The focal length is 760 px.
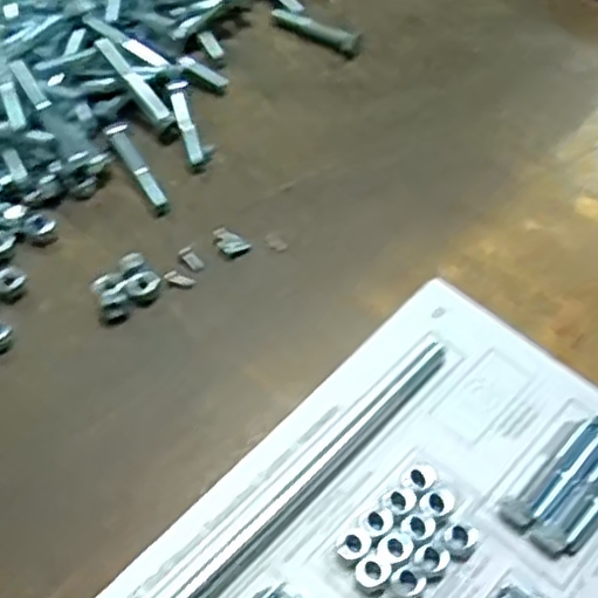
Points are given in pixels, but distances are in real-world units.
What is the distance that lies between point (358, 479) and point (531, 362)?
0.405 feet

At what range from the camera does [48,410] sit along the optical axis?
0.407m

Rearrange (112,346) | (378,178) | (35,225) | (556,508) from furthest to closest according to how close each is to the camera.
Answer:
(378,178) → (35,225) → (112,346) → (556,508)

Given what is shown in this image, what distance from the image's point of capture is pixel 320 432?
1.314ft

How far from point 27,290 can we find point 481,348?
0.868 feet

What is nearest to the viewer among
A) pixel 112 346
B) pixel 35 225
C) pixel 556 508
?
pixel 556 508

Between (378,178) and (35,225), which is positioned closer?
(35,225)

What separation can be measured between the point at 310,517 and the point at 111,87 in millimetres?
325

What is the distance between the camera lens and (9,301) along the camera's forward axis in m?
0.453

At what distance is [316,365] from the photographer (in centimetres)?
43.3

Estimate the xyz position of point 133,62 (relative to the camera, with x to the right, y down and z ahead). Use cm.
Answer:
(-11.2, -15.9, 55.4)

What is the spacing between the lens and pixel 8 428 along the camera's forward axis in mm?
400

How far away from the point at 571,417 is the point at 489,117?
0.806 feet

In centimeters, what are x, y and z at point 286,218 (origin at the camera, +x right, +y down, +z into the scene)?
(-0.8, -4.9, 49.8)

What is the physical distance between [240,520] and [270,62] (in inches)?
13.98

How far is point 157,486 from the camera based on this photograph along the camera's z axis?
1.257 ft

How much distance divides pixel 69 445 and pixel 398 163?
285mm

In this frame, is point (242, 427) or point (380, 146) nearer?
point (242, 427)

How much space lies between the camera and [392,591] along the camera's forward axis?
1.135ft

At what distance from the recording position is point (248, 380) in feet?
1.378

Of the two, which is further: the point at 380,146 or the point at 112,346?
the point at 380,146

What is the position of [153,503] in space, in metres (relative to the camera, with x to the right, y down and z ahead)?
(-0.073, 0.103, 0.377)

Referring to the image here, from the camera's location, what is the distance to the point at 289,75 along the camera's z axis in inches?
22.82
